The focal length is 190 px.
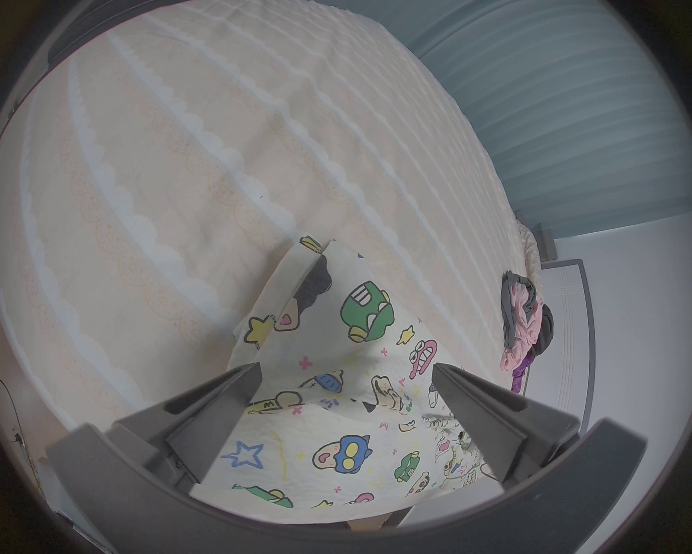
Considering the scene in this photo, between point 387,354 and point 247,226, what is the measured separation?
15.3cm

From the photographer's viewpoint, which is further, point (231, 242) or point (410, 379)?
point (410, 379)

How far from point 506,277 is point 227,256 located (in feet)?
2.220

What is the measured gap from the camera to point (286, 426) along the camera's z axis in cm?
9.8

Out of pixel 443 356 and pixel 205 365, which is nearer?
pixel 205 365

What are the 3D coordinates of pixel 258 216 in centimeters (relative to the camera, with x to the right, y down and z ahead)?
(-6.0, -4.3, 12.2)

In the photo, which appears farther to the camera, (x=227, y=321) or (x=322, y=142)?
(x=322, y=142)

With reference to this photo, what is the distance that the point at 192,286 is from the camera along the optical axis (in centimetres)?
9.4

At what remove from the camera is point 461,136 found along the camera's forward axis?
482 mm

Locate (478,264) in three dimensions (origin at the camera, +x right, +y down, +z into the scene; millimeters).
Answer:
(281, -27, 342)

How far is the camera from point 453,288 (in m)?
0.262

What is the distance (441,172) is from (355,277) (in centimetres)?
31.4

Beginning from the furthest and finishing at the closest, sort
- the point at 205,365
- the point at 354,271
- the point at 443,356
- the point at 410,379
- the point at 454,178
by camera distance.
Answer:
the point at 454,178, the point at 443,356, the point at 410,379, the point at 354,271, the point at 205,365

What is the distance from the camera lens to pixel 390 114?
24.1 cm

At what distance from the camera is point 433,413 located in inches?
7.84

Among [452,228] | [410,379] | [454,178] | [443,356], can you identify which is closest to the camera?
[410,379]

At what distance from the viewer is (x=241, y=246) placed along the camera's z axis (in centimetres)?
11.4

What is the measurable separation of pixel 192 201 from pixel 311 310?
108 mm

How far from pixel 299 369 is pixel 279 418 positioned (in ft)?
0.116

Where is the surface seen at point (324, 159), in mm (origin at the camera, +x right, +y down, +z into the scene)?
(-19, -111, 159)

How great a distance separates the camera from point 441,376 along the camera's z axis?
0.081 metres

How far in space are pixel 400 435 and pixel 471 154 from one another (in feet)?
2.587

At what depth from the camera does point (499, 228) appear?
540 mm
